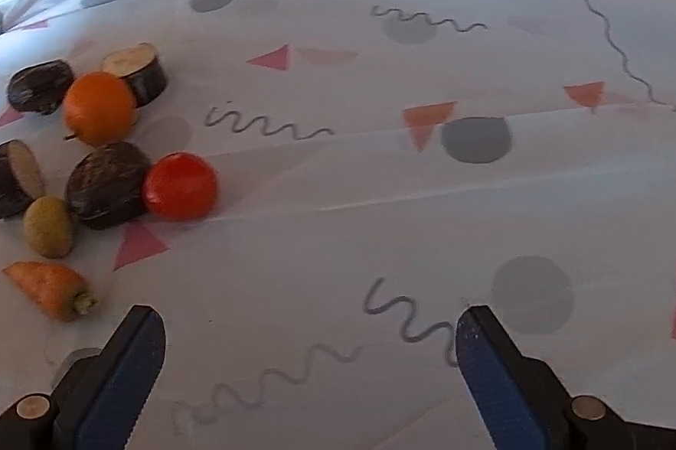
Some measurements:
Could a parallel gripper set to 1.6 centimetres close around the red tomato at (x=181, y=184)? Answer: No
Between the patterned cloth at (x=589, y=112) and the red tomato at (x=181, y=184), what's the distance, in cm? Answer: 18.6 centimetres
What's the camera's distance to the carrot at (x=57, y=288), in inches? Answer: 6.3 inches
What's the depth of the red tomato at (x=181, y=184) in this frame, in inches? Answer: 7.2 inches
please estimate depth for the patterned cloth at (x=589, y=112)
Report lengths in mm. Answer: 191 millimetres
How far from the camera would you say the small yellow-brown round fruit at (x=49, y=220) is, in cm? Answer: 18.2 centimetres
